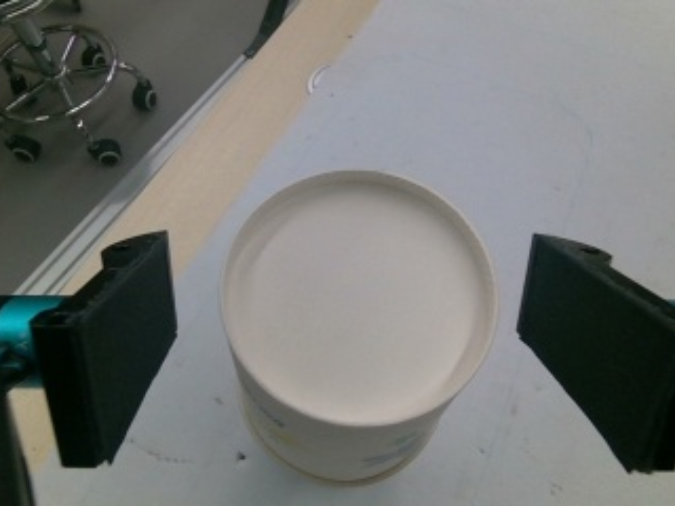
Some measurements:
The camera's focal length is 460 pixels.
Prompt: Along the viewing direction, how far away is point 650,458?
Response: Roughly 0.075 m from the viewpoint.

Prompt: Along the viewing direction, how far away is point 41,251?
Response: Roughly 0.988 m from the viewpoint.

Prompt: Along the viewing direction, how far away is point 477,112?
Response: Roughly 0.351 m from the viewpoint.

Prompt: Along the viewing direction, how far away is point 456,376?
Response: Roughly 0.086 m from the viewpoint.

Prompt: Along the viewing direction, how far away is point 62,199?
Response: Roughly 1.048 m from the viewpoint.

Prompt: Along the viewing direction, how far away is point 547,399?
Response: Roughly 0.261 m from the viewpoint.

